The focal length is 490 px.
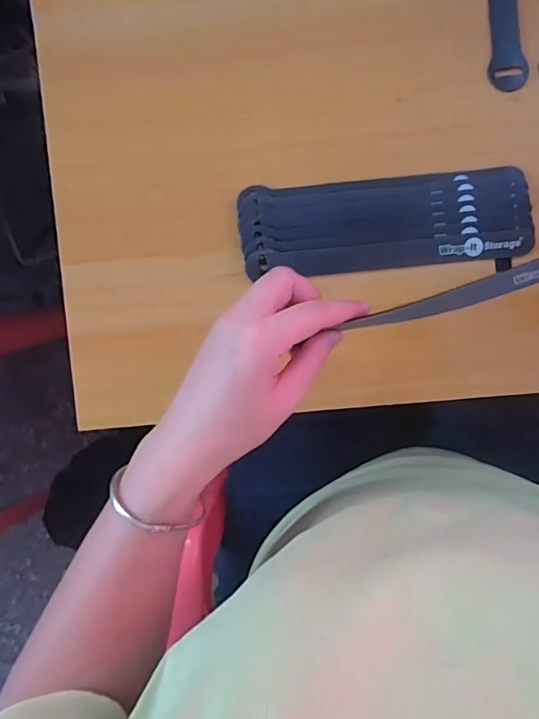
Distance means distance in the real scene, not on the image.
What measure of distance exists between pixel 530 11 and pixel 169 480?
382 mm

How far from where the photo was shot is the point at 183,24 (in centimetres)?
35.3

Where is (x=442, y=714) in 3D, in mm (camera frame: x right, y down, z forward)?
(67, 127, 185)

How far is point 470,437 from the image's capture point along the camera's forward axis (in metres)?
0.410

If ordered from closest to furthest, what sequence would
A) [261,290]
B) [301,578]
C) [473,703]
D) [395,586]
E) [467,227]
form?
[473,703], [395,586], [301,578], [261,290], [467,227]

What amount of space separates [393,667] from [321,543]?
0.263ft

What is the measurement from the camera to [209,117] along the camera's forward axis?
0.369 m

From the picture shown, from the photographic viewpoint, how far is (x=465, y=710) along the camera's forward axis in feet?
0.602

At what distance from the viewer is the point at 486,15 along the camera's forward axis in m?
0.294

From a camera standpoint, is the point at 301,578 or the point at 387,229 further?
the point at 387,229

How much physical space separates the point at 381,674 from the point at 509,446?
26.8cm

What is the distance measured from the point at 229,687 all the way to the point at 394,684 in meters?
0.064

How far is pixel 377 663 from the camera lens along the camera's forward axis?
0.196 m

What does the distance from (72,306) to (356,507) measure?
0.250m

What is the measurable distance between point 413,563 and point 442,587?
0.017 m

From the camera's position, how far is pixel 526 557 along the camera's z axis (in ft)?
0.676

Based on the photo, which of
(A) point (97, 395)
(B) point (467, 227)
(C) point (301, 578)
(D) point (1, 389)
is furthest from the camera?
(D) point (1, 389)

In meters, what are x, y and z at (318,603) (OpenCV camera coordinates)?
(0.025, 0.100, 0.218)

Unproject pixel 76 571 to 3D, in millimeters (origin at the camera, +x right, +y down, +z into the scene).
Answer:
(-102, 115, 316)

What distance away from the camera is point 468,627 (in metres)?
0.195

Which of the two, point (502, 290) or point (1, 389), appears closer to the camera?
point (502, 290)

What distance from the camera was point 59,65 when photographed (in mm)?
359
